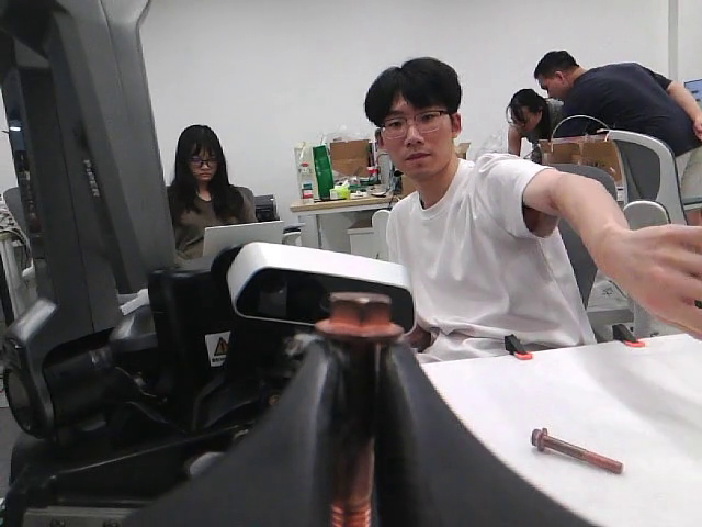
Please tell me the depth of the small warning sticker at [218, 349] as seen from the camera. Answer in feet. Looks like 0.8 feet.
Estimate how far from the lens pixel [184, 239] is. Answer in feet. 7.3 feet or so.
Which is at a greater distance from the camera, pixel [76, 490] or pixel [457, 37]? Pixel [457, 37], I'd say.
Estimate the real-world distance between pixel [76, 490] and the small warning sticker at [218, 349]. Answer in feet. They're about 0.3 feet apart.
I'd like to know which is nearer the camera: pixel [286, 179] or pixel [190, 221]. Pixel [190, 221] is in front.
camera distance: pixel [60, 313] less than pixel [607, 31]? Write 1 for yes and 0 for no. 1
